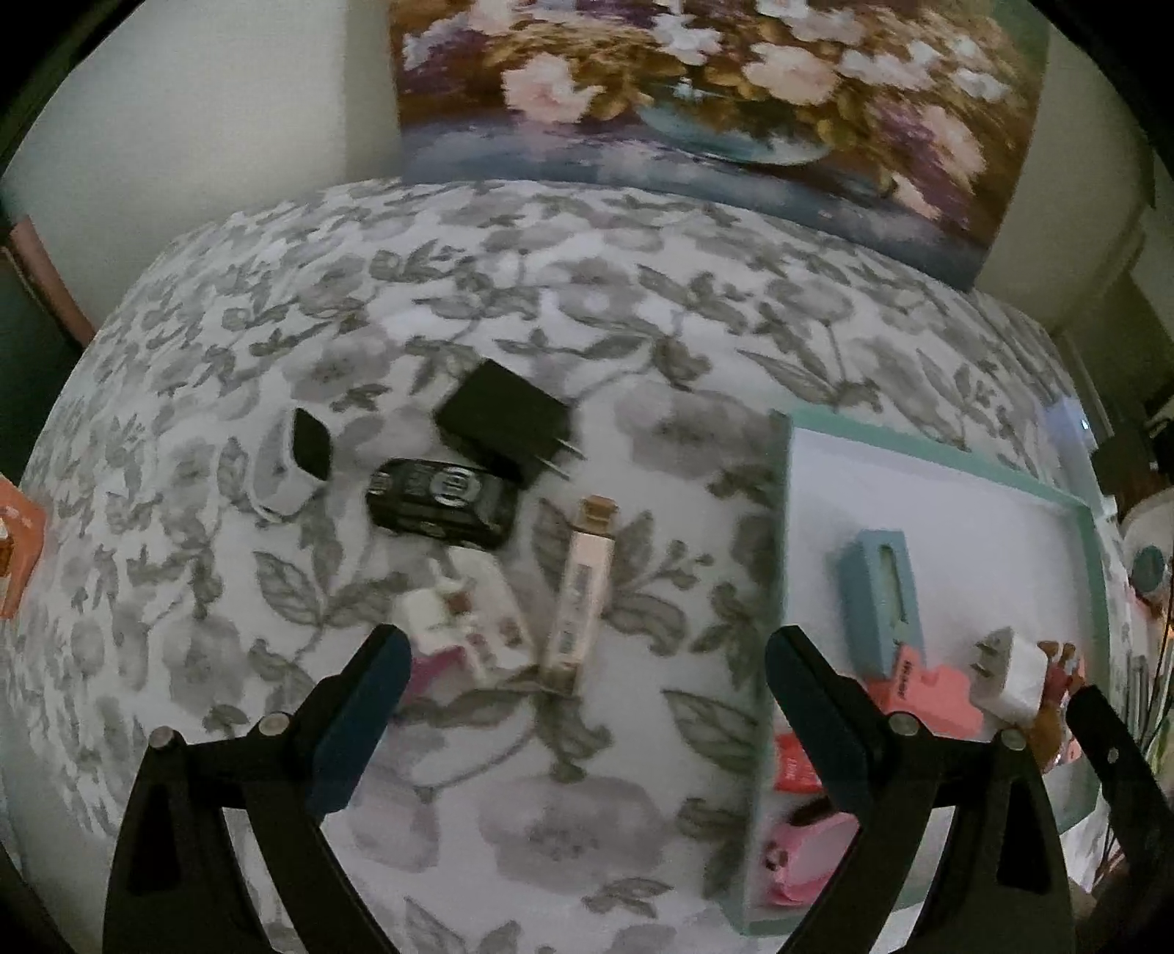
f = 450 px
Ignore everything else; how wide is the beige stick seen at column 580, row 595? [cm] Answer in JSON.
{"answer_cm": 1.8}

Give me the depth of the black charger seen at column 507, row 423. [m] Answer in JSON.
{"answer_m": 0.191}

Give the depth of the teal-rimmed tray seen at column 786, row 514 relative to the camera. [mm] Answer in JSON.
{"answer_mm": 169}

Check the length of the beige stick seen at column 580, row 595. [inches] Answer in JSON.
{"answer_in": 3.1}

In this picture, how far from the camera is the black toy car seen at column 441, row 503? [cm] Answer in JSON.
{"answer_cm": 17.5}

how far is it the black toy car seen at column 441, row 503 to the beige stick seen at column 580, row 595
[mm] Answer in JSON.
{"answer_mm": 66}

